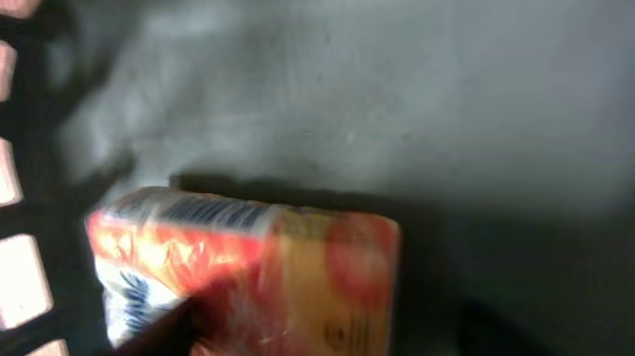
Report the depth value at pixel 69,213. 11.9 cm
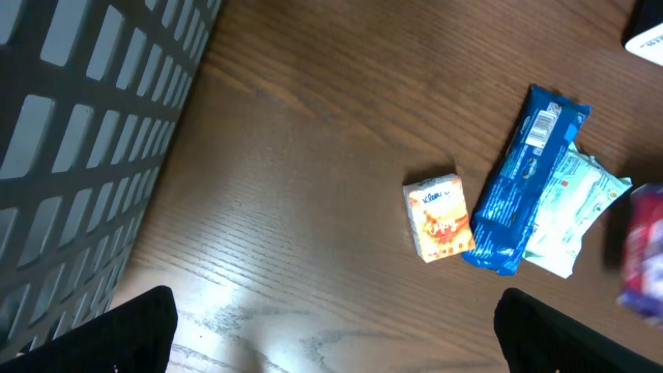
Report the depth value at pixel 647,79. 36.2 cm
